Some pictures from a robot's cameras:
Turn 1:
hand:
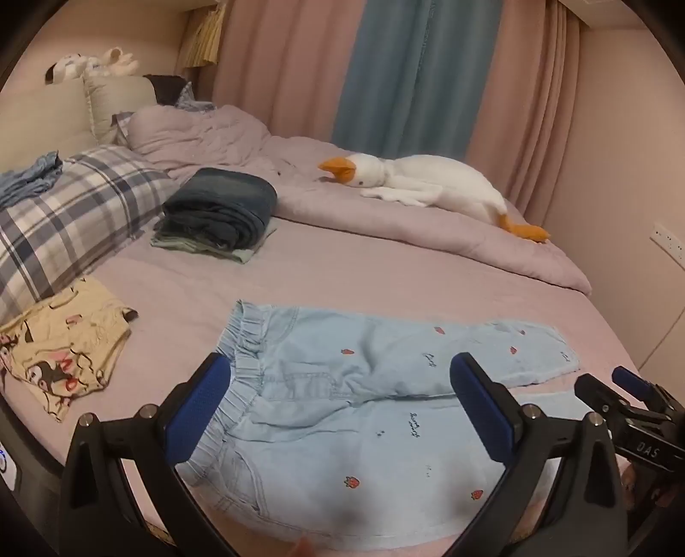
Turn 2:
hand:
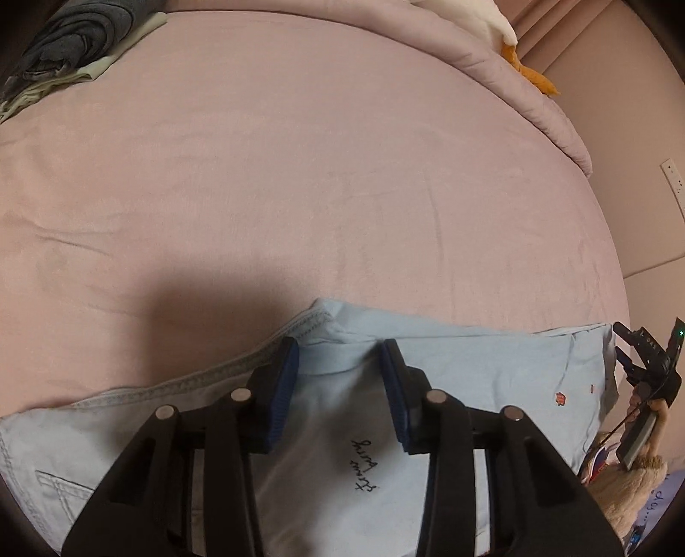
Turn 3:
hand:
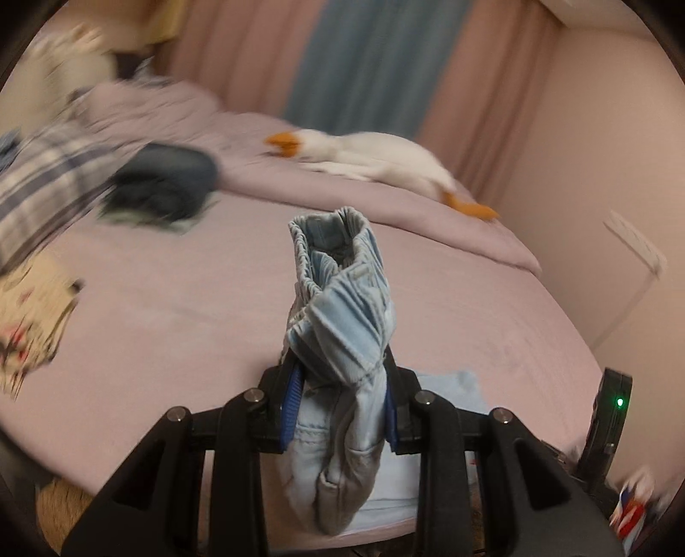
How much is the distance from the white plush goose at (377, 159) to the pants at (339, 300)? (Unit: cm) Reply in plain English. The direct distance between the white plush goose at (377, 159) and the pants at (339, 300) works out to 82.0 cm.
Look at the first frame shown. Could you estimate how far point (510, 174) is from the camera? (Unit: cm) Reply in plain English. The estimated depth of point (510, 174) from the camera is 125.2 cm.
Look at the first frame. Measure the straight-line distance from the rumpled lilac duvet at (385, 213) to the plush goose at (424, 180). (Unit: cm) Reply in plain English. As the crow flies, the rumpled lilac duvet at (385, 213) to the plush goose at (424, 180) is 26.8 cm.
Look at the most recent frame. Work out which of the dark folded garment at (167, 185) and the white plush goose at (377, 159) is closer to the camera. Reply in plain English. Comparing the dark folded garment at (167, 185) and the white plush goose at (377, 159), the smaller distance from the camera belongs to the dark folded garment.
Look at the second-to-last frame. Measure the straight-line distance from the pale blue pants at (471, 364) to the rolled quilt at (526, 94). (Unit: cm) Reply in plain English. Taking depth into account, the pale blue pants at (471, 364) and the rolled quilt at (526, 94) are 62.4 cm apart.
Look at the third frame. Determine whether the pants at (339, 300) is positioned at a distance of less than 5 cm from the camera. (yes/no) no
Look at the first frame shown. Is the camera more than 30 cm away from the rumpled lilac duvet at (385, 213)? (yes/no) yes
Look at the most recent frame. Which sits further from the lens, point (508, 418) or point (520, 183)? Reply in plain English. From the camera's viewpoint, the farther of point (520, 183) and point (508, 418) is point (520, 183).
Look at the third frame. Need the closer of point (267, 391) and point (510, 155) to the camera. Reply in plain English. Measured from the camera, the closer of point (267, 391) and point (510, 155) is point (267, 391).
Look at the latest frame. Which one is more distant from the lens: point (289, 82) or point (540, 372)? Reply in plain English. Between point (289, 82) and point (540, 372), the object deeper in the scene is point (289, 82).
